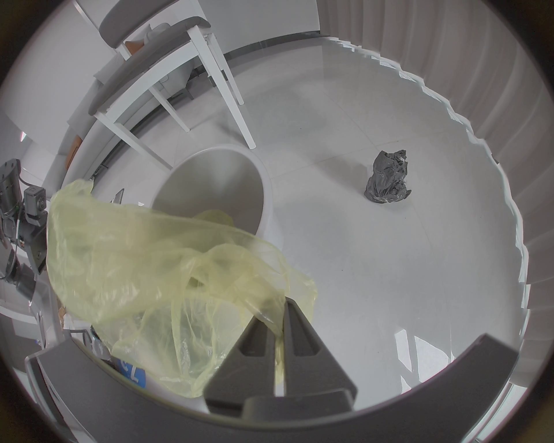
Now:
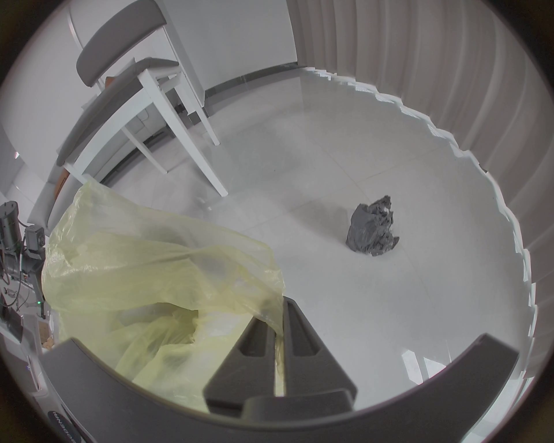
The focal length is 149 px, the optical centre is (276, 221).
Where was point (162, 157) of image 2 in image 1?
[184, 116]
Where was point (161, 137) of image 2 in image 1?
[180, 98]
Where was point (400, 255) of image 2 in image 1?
[411, 211]
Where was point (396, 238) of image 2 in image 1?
[409, 191]
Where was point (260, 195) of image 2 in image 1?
[287, 149]
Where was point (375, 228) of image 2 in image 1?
[392, 173]
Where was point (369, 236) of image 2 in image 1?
[387, 181]
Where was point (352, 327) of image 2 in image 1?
[367, 267]
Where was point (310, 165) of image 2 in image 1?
[334, 126]
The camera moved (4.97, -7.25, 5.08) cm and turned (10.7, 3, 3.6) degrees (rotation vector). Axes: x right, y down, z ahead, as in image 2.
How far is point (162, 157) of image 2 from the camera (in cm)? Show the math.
In image 1: (184, 116)
Lens distortion: too large to triangulate
Depth by eye ≈ 81.6 cm
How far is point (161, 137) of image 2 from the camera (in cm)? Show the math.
In image 1: (180, 98)
Lens distortion: too large to triangulate
Depth by eye ≈ 102.9 cm
